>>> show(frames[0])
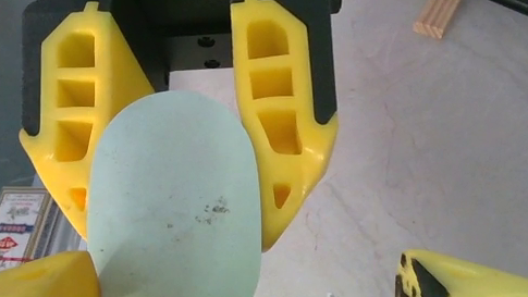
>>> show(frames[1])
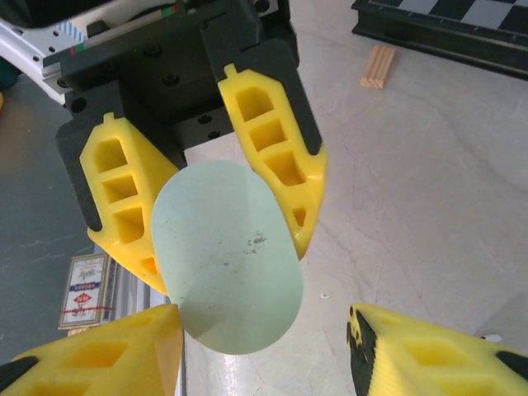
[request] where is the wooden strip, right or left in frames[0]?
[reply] Right
